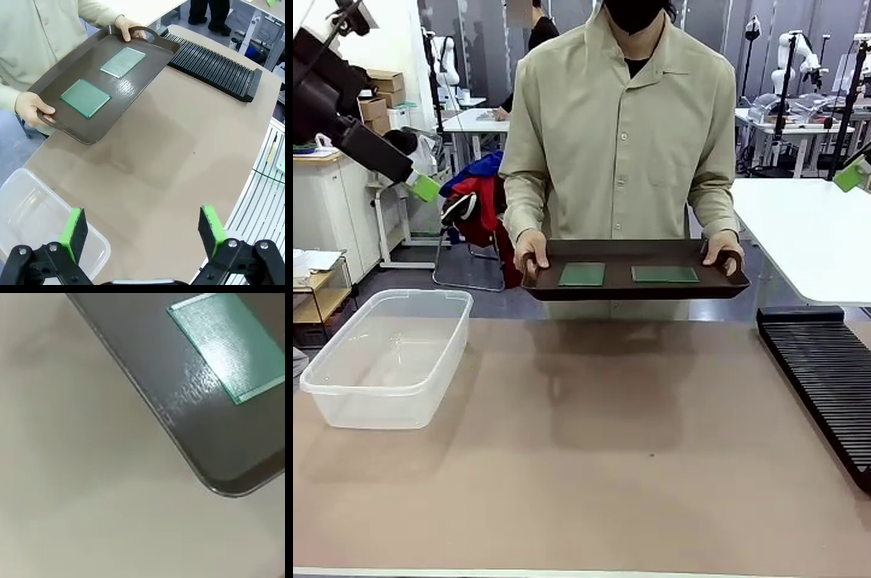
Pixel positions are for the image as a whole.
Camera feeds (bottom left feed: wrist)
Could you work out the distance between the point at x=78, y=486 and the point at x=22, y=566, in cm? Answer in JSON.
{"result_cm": 11.5}
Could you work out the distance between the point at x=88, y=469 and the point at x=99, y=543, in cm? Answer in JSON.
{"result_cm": 9.1}
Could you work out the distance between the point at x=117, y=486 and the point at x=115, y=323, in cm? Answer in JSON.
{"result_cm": 20.9}
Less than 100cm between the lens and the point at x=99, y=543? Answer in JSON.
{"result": true}
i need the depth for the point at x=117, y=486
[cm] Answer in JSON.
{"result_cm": 59.2}
